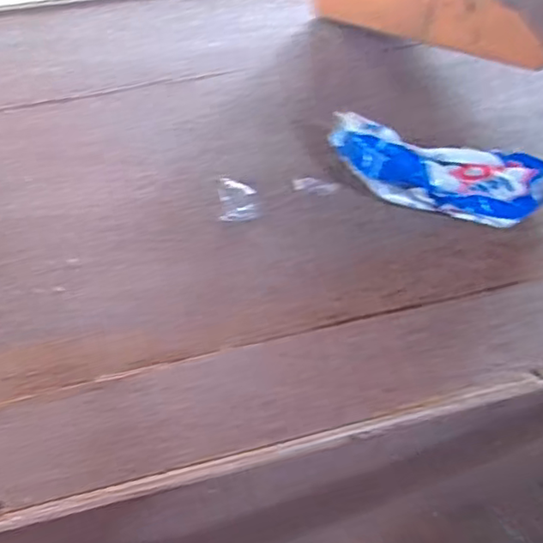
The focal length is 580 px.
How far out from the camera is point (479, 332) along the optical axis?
0.420m

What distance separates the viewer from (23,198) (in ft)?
1.384

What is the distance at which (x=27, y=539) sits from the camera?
0.670 meters

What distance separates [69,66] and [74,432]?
0.359 meters

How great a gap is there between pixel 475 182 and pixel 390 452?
0.475 meters

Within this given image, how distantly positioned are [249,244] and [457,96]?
276 mm

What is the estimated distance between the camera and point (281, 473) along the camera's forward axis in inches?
30.56

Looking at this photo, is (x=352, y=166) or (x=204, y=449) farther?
(x=352, y=166)

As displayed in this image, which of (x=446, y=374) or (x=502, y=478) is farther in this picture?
(x=502, y=478)

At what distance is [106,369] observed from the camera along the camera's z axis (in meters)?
0.350

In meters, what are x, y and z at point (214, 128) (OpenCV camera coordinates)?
(-0.051, -0.121, 0.499)

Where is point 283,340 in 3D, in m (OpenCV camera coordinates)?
(0.005, 0.046, 0.387)

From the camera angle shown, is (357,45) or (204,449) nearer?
(204,449)

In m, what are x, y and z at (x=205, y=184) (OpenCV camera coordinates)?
(-0.055, -0.068, 0.460)

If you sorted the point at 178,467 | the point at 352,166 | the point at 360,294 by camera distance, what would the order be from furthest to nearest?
the point at 352,166
the point at 360,294
the point at 178,467

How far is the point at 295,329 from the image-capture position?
394 millimetres

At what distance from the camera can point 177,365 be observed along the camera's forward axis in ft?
1.181

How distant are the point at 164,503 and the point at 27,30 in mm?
577

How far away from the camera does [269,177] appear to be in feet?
1.559

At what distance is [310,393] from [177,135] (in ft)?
0.811

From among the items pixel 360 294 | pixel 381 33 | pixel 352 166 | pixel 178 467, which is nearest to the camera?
pixel 178 467

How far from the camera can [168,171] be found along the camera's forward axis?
0.461 m

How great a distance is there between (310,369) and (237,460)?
0.258ft
